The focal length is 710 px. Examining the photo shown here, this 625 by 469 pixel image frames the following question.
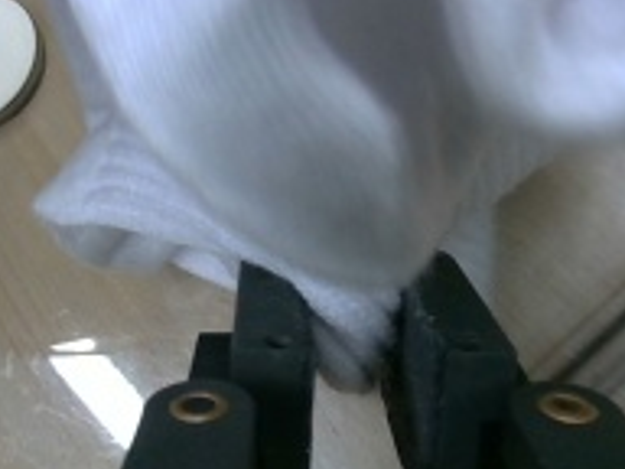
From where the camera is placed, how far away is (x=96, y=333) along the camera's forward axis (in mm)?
151

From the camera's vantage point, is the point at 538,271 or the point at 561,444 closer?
the point at 561,444

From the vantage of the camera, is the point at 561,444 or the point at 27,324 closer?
the point at 561,444

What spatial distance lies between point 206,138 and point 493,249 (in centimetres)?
7.5

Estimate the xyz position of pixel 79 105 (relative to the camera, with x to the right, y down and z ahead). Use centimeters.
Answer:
(-5.5, -3.1, 16.6)

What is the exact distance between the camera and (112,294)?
15.2cm

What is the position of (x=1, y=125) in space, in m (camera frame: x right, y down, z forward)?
(-0.076, -0.027, 0.170)

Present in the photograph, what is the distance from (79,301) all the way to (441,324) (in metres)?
0.100

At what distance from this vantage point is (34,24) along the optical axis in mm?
170

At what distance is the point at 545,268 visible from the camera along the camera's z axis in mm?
135

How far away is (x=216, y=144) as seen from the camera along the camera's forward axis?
3.09 inches

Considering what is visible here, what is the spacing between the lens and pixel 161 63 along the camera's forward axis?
75 mm

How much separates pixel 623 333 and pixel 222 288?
0.248ft

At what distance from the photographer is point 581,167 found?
0.453ft

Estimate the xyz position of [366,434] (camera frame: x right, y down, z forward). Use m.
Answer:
(0.010, 0.038, 0.133)

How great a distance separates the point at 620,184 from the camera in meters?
0.136

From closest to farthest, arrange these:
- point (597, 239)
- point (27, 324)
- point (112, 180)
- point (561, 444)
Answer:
1. point (561, 444)
2. point (112, 180)
3. point (597, 239)
4. point (27, 324)

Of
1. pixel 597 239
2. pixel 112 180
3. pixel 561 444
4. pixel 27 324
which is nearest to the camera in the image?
pixel 561 444

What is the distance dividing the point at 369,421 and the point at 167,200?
6.7cm

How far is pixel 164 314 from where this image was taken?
0.487 feet

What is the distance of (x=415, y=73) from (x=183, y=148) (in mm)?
27

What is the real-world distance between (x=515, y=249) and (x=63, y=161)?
10.3cm

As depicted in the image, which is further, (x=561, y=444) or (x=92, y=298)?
(x=92, y=298)
